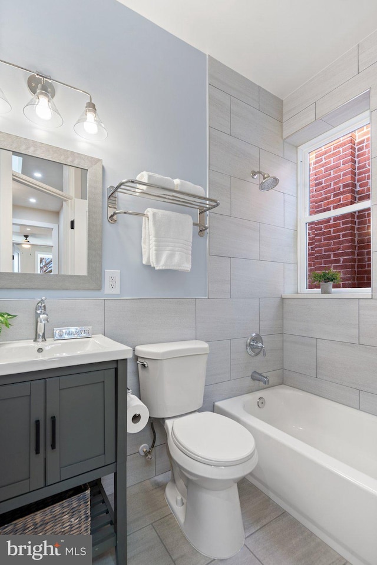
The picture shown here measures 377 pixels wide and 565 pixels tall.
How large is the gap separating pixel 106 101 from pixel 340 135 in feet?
5.93

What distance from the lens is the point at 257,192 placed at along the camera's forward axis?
2287 mm

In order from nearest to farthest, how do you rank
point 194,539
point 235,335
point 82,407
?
1. point 82,407
2. point 194,539
3. point 235,335

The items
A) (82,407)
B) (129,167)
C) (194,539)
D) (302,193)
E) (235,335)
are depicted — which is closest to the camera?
(82,407)

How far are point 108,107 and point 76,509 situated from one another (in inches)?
76.9

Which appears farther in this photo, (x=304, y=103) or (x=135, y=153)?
(x=304, y=103)

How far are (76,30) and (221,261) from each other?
1.54 meters

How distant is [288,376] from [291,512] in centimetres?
102

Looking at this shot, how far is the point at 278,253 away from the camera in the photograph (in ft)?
7.96

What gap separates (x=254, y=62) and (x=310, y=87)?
498mm

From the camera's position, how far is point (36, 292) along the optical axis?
1424 millimetres

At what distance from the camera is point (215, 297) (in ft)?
6.66

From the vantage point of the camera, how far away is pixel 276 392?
2266mm

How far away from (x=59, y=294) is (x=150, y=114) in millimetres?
1212

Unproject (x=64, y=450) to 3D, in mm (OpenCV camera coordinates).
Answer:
(-455, 617, 1076)

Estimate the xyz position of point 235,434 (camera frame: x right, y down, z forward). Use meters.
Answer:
(0.22, 0.72, 1.39)

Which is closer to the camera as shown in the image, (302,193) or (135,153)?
(135,153)

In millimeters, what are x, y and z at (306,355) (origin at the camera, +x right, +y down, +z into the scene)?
(909, 567, 2270)

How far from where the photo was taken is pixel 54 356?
3.41ft

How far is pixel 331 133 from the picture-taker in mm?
2379

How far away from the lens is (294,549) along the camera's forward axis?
132 centimetres

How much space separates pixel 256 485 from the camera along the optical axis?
175 centimetres

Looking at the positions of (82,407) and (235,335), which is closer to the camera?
(82,407)
